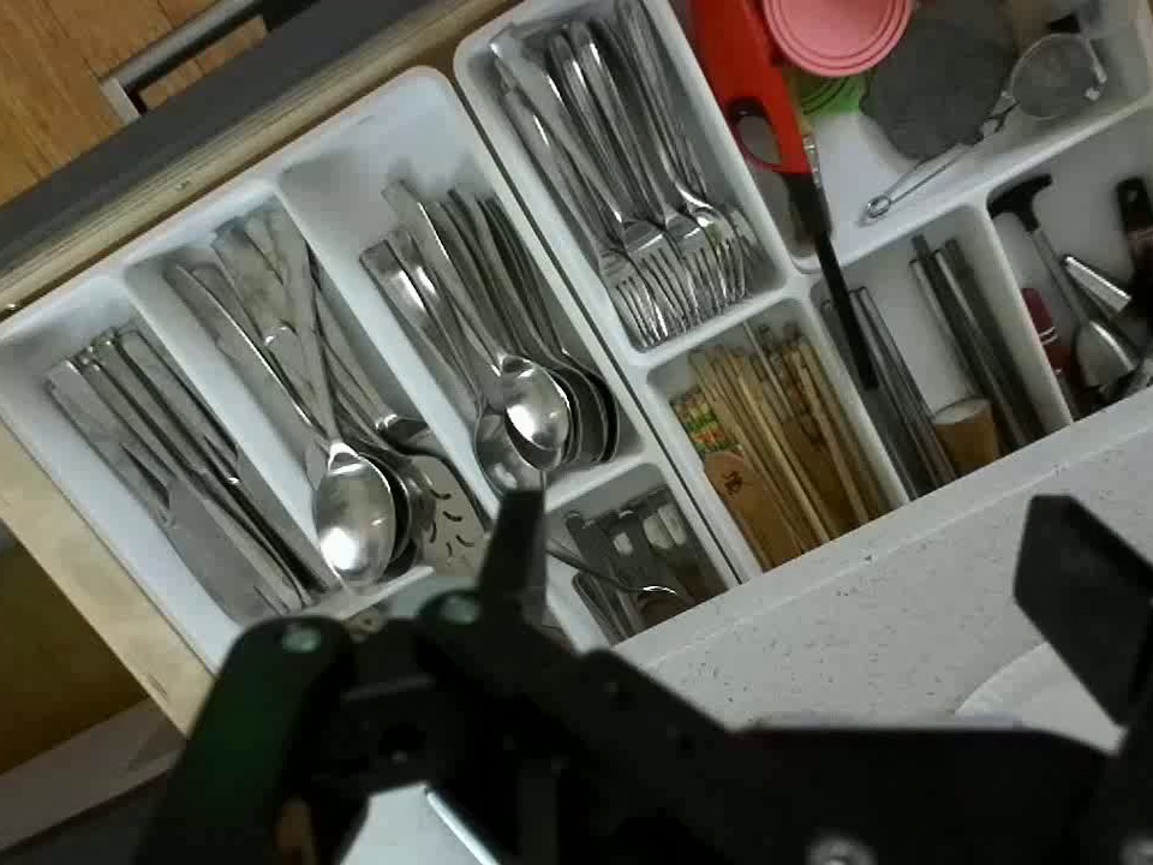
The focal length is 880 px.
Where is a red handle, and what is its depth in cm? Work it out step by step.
Position in the image: (734, 46)
Edges: (717, 101), (782, 74)
Apparent span = √((782 − 717)² + (101 − 74)²) = 70 px
Actual span ≈ 4.0 cm
Distance = focal length × actual span / apparent span = 880 × 4.0 / 70 = 50.3 cm
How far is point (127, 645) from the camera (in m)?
0.594
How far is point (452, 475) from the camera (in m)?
0.606
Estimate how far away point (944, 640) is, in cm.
50.4
